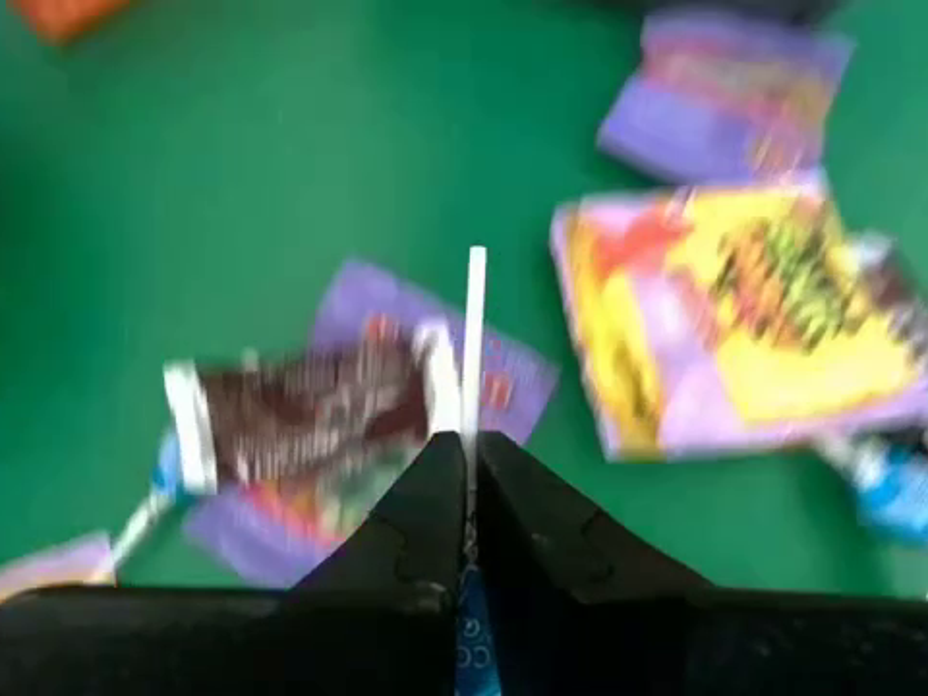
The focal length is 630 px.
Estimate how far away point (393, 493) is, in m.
0.079
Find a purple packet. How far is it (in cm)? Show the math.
Position in the image: (718, 115)
Endpoints: (629, 83), (822, 122)
Apparent size = √((822 - 629)² + (122 - 83)²) = 197 px
True size ≈ 6.6 cm
Depth = focal length · true size / apparent size = 630 · 6.6 / 197 = 21.1 cm
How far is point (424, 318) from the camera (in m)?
0.190
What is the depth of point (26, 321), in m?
0.199
